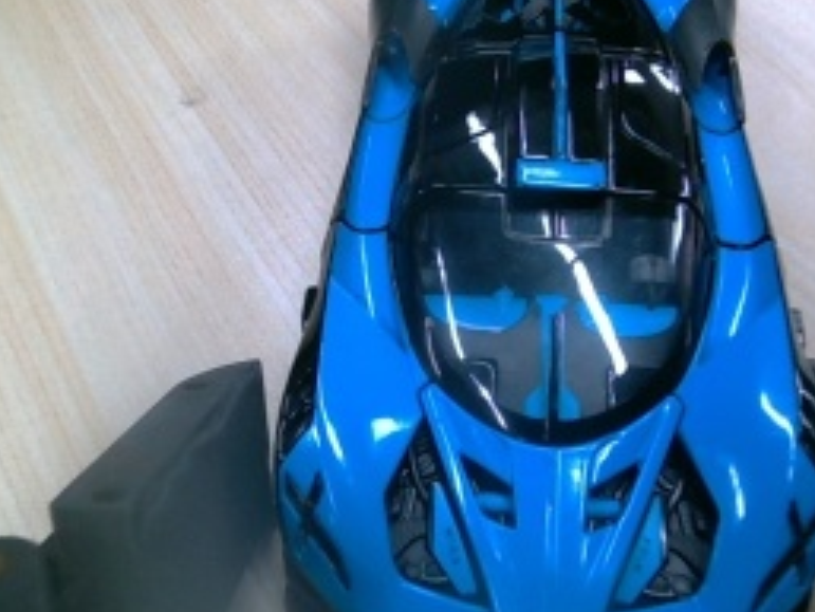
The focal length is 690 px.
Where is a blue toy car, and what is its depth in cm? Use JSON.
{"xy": [556, 496], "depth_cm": 8.1}
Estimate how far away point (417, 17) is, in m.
0.10
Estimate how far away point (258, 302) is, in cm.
12.2
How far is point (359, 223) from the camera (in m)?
0.09
